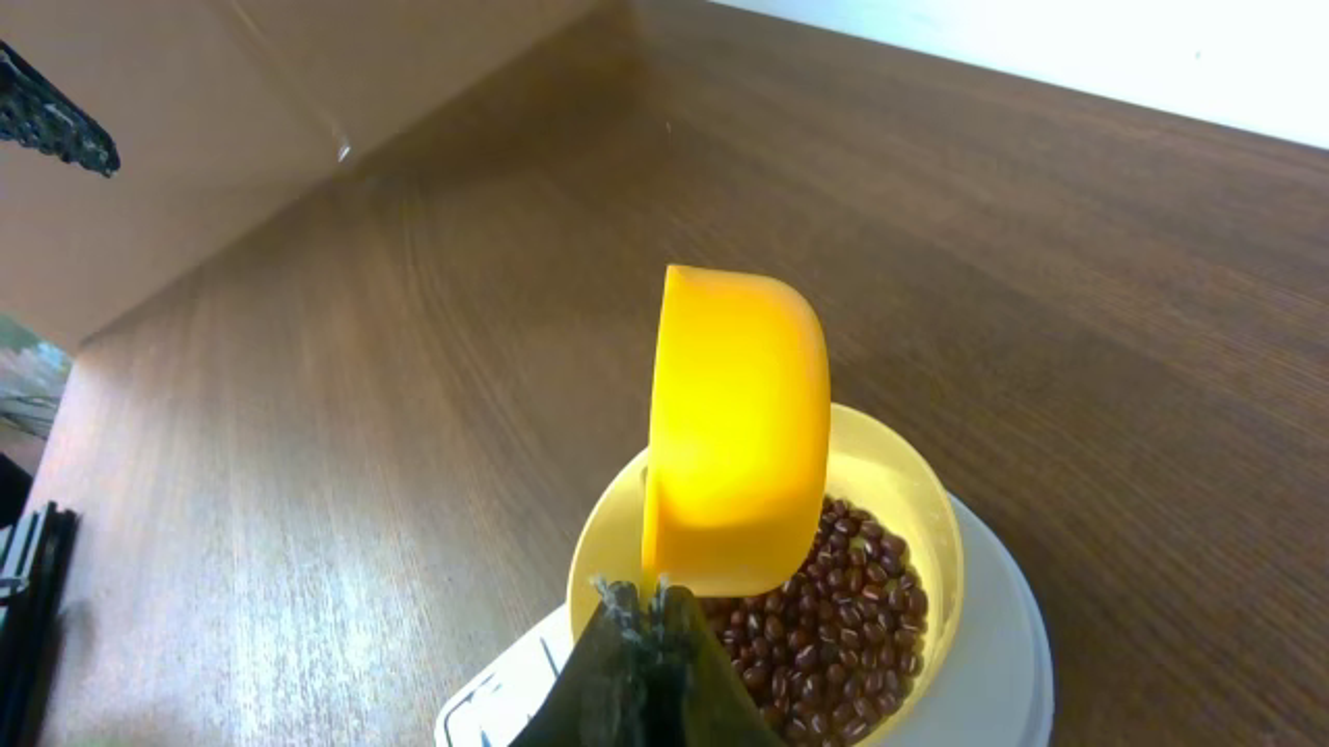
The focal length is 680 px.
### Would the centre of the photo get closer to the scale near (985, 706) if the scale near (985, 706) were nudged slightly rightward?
no

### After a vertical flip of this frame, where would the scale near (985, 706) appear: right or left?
right

